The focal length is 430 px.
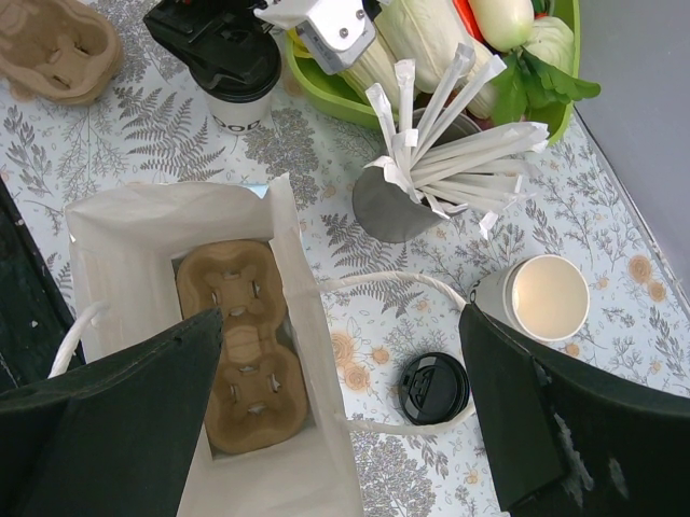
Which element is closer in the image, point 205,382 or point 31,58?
point 205,382

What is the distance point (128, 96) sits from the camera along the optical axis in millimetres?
497

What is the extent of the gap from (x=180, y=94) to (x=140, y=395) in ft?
1.652

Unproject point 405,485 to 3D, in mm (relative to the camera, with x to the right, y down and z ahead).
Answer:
(72, 264, 499)

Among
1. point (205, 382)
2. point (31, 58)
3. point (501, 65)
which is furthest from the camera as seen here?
point (31, 58)

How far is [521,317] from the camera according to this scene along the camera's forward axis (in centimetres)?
47.1

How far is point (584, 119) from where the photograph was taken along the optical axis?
62.1cm

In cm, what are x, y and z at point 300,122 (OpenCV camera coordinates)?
(-5.7, -17.7, 53.2)

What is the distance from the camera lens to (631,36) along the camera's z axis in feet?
1.695

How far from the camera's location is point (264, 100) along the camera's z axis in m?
0.457

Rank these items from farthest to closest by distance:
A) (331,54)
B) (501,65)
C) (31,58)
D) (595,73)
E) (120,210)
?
1. (595,73)
2. (31,58)
3. (501,65)
4. (331,54)
5. (120,210)

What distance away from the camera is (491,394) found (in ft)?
0.390

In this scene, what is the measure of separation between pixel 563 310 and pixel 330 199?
0.293 m

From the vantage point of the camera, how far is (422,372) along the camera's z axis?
0.512m

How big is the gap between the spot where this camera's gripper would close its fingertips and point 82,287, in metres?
0.164

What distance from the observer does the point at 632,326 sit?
1.913 ft

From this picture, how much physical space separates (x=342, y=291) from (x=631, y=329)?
0.411 metres

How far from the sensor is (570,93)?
1.524 ft

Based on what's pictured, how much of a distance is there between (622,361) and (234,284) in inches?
20.65

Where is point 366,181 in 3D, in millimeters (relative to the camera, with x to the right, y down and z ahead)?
(22, -89, 461)

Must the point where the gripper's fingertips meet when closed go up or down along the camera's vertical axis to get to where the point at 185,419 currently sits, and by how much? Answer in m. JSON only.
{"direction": "down", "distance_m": 0.024}

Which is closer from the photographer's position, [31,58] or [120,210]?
[120,210]

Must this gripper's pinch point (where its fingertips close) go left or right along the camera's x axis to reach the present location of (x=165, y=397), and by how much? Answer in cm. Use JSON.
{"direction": "left", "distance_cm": 4.2}

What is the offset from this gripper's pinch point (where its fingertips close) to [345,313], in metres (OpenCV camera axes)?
(0.002, 0.042, 0.363)

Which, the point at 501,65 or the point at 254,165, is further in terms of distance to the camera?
the point at 254,165

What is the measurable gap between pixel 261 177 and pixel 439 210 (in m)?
0.260

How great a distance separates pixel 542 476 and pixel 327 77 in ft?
1.765
